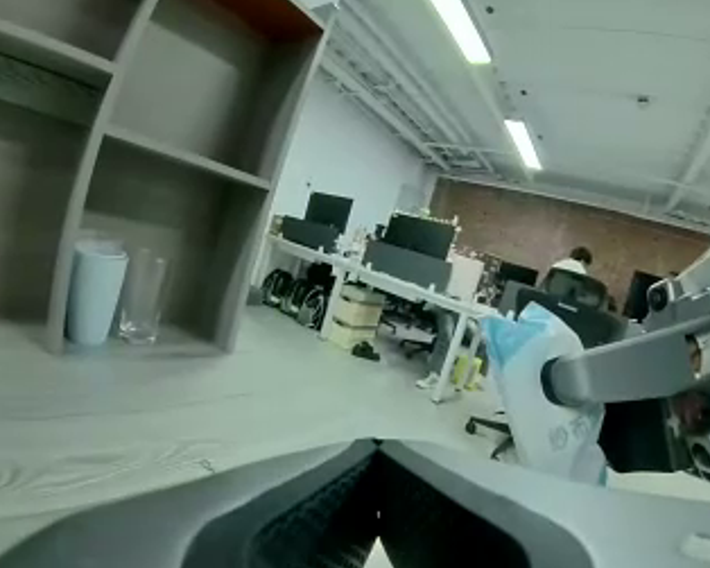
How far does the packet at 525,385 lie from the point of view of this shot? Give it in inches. Close to 6.3 in.
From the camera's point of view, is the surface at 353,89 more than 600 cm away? Nope
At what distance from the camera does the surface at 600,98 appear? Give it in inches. The depth is 94.6 in.
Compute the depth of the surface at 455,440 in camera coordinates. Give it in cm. Depth: 188.6 cm.
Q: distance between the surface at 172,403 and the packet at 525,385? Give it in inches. Roughly 14.3 in.
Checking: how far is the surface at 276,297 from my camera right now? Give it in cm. Roughly 358.5 cm from the viewpoint.
